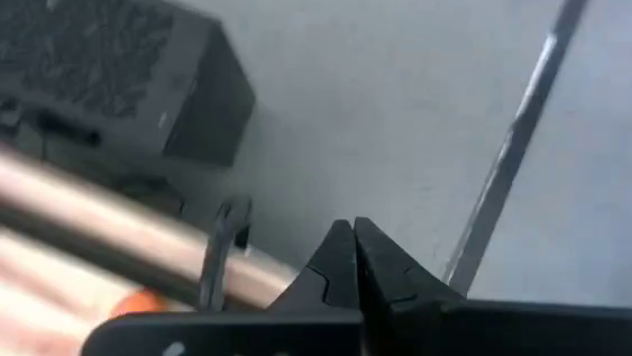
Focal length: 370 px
**Camera distance of point x=69, y=312?**
approximately 30.3 centimetres

**What distance is point x=486, y=236 from the camera at?**
approximately 109.4 centimetres

**What is the distance between the camera and point x=580, y=140?**
approximately 112.1 centimetres

